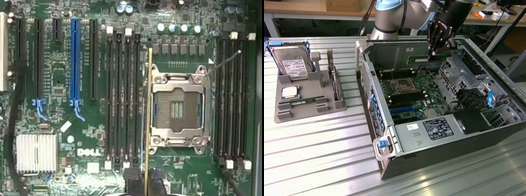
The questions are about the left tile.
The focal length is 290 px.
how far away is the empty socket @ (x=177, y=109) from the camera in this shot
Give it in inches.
Somewhere near 13.3 inches.

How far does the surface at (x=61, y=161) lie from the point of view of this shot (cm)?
The surface at (x=61, y=161) sits about 33.8 centimeters away.

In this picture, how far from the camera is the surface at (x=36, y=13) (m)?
The depth is 0.326 meters.

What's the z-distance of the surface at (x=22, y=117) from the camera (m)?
Its depth is about 0.333 meters.

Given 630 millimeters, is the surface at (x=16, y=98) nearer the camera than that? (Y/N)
Y

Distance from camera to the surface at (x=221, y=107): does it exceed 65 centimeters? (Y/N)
N

